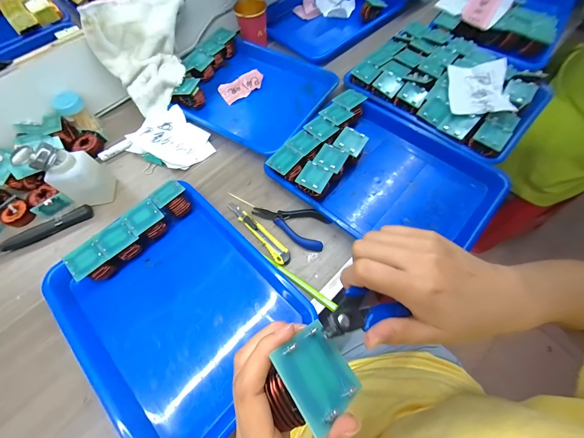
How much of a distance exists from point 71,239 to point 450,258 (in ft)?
1.767

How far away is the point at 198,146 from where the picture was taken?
1.634 ft

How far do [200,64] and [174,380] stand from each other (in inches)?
23.13

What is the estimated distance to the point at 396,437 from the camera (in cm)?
23.4

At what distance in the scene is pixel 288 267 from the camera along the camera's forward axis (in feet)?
1.264

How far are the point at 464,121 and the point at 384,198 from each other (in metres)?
0.200

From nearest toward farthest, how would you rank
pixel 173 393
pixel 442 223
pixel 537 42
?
pixel 173 393
pixel 442 223
pixel 537 42

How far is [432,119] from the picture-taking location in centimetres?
45.7

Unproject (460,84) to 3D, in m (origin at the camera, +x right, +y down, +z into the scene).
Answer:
(0.318, -0.255, 0.486)

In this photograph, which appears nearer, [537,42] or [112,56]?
[112,56]

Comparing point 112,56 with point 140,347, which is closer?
point 140,347

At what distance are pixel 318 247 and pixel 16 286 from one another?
47.1cm

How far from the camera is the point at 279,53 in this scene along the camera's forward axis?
0.620 m

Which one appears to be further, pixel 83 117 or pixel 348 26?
pixel 348 26

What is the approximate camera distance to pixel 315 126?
1.452ft

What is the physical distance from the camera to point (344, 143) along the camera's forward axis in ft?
1.425

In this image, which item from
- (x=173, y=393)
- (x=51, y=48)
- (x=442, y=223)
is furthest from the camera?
(x=51, y=48)

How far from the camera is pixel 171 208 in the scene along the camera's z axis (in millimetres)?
404

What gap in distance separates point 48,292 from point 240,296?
27.1 centimetres

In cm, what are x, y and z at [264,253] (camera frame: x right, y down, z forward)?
(-4.1, 5.2, 39.4)

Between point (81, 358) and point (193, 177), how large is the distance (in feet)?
0.994

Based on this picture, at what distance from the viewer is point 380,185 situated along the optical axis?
0.441m

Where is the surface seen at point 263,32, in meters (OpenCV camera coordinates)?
(-0.067, -0.437, 0.603)
